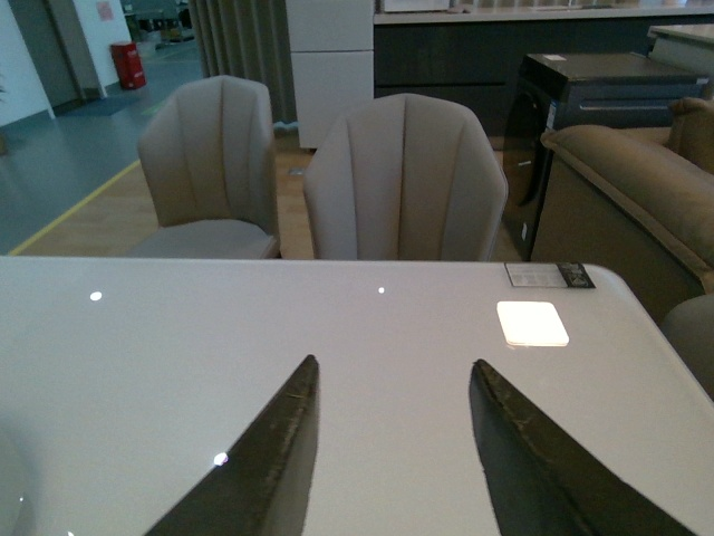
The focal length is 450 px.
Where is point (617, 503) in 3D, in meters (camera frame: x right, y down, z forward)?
(0.036, 0.032, 0.060)

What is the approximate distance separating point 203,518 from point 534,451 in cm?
5.0

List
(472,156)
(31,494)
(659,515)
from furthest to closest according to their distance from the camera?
(472,156)
(31,494)
(659,515)

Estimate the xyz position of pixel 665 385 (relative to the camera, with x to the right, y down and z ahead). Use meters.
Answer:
(0.391, 0.143, 0.559)

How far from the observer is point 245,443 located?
0.070m

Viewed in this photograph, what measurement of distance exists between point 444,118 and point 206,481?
1009 mm

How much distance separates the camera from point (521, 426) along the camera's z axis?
75 millimetres

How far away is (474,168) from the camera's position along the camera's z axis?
3.091ft

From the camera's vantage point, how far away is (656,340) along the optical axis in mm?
629

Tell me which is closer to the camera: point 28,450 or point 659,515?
point 659,515

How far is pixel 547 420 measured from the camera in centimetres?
7.7

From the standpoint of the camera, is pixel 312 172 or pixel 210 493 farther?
pixel 312 172

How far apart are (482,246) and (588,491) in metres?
0.910

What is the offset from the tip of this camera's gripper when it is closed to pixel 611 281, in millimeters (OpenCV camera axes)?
(429, -8, 657)

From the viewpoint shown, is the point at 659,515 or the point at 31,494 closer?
the point at 659,515

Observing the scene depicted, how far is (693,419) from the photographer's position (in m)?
0.518

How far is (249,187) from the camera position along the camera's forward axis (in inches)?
49.44

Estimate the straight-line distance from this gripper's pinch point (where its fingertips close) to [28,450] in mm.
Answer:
565

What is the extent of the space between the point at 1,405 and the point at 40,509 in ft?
0.606

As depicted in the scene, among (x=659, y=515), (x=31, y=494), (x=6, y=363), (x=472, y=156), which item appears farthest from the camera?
(x=472, y=156)

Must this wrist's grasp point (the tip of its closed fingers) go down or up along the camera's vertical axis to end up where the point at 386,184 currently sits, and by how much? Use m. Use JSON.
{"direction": "up", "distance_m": 0.222}

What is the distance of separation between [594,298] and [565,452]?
2.414ft

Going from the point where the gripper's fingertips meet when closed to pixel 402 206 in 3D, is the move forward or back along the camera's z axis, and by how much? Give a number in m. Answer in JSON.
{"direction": "forward", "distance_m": 0.920}

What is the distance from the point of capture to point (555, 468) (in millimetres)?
66

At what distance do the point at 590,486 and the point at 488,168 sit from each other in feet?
3.040

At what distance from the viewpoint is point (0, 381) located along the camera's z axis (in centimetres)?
57.9

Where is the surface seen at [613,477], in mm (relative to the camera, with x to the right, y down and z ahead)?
(38, 30, 65)
